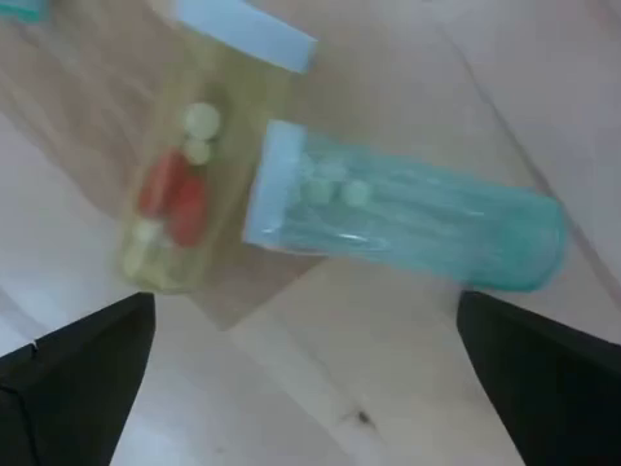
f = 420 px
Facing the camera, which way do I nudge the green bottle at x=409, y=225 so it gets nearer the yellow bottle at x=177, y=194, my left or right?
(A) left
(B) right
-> (B)
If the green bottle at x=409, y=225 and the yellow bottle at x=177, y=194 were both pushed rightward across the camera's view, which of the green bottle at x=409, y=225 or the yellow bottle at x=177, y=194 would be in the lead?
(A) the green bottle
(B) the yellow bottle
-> (A)
